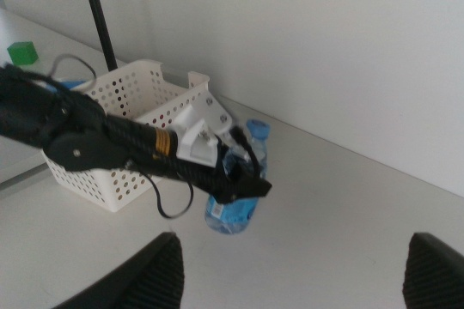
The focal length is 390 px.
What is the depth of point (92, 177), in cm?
58.3
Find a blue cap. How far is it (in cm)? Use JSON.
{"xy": [259, 128], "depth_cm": 48.6}
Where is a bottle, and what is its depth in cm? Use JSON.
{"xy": [228, 217], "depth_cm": 49.8}
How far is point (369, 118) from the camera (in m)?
0.681
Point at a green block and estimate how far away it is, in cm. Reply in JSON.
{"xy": [21, 51], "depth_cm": 105.7}
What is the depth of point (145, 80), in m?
0.786
